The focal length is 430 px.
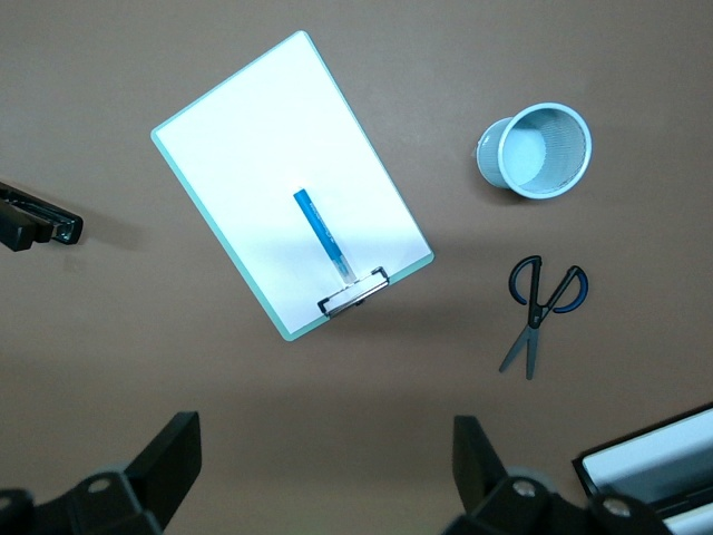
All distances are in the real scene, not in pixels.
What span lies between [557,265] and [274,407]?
1.358 feet

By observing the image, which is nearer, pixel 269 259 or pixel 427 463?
pixel 269 259

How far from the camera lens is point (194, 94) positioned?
0.507 m

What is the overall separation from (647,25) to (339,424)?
1.991ft

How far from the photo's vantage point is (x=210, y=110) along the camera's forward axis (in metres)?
0.508

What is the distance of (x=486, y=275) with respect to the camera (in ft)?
1.773

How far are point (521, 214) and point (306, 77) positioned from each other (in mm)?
303

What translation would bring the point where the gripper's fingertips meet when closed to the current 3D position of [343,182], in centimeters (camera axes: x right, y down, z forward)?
(-0.8, -16.5, 35.7)

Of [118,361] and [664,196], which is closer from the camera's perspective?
[664,196]

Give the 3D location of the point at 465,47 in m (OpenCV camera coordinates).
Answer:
(0.120, -0.253, 0.487)

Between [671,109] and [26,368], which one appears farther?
[26,368]

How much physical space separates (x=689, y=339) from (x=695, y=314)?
0.109 feet

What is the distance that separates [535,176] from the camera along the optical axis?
0.502 m

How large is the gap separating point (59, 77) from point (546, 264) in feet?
2.067

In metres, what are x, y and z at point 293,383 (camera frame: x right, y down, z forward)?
(-0.088, 0.154, 0.579)

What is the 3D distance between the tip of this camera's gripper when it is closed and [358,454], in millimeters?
477

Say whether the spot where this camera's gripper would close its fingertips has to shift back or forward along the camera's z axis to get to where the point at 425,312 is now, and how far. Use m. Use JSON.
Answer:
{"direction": "forward", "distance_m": 0.389}

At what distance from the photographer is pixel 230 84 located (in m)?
0.501

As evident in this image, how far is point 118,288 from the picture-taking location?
1.835 feet

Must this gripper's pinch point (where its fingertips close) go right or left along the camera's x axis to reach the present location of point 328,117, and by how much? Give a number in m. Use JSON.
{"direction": "left", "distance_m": 0.026}

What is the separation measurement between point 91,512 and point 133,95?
0.532 metres

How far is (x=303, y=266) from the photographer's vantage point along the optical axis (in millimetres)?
543

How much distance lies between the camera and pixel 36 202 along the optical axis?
0.531 metres

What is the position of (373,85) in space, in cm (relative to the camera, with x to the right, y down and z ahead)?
(1.7, -21.4, 49.9)

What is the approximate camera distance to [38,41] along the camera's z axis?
49.9 cm
